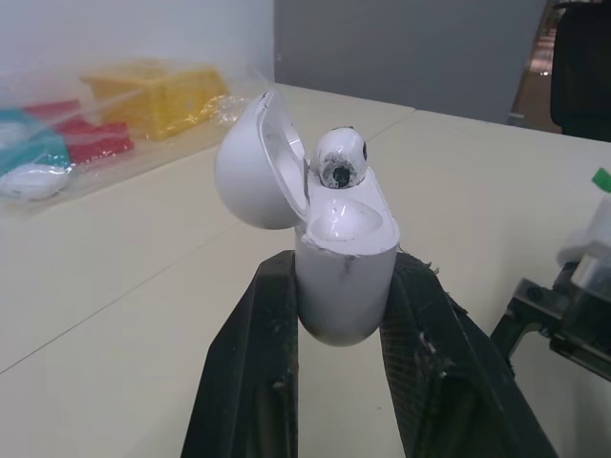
Operator: Along its longest axis, how long is the case lid near (262,166)?
Robot: approximately 2.7cm
Operator: Depth of the white plastic earbud case near (347,229) from the viewer?
Robot: approximately 6.9cm
Operator: camera to the case lid near (262,166) distance pls
Robot: approximately 6.5cm
Operator: Could you tell me how far apart the white plastic earbud case near (347,229) and the case lid near (262,166) really are?
Robot: approximately 1.9cm
